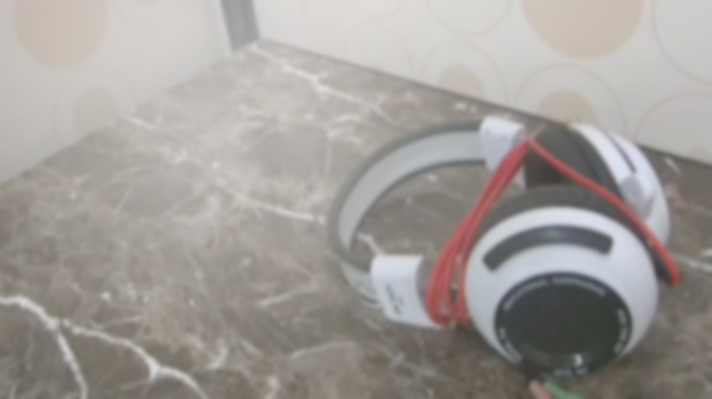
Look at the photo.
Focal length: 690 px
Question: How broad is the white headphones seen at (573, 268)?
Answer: 12.9 centimetres

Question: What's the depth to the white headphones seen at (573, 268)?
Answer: 33.9 centimetres

